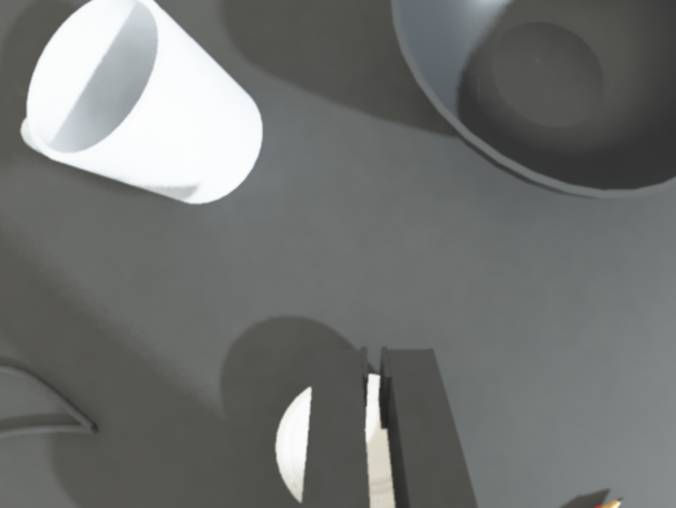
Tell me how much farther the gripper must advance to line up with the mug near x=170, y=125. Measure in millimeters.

Something like 58mm.

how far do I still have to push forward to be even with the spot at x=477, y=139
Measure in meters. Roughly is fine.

It's 0.05m.

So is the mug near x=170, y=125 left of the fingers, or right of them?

For the mug near x=170, y=125, it's left.

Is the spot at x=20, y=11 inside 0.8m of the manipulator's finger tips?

Yes.

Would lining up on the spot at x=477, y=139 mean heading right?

Yes.

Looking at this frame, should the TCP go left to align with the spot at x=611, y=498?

No.

